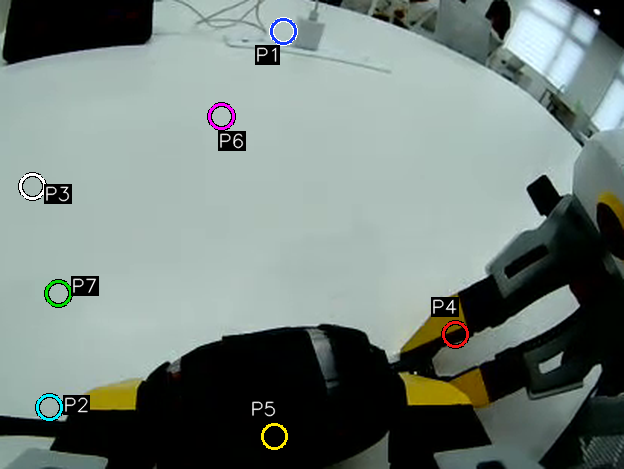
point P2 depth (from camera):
10 centimeters.
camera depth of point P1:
53 centimeters.
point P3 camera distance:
17 centimeters.
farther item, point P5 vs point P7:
Point P7.
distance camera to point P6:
28 centimeters.
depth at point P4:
16 centimeters.
